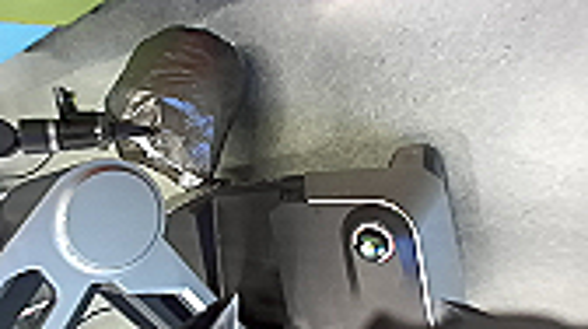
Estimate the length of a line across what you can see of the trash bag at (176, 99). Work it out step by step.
True size: about 23.7 cm
Edges: (122, 74), (230, 124)
Size in pixels = sqrt((230 - 122)^2 + (124 - 74)^2) = 119 px
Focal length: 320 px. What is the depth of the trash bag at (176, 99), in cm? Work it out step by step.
Distance = focal length * true size / size in pixels = 320 * 23.7 / 119 = 63.7 cm
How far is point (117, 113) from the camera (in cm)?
63.7
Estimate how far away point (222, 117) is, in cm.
67.5
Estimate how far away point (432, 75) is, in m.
0.574
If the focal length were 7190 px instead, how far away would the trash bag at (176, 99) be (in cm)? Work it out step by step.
Distance = focal length * true size / size in pixels = 7190 * 23.7 / 119 = 1432.0 cm
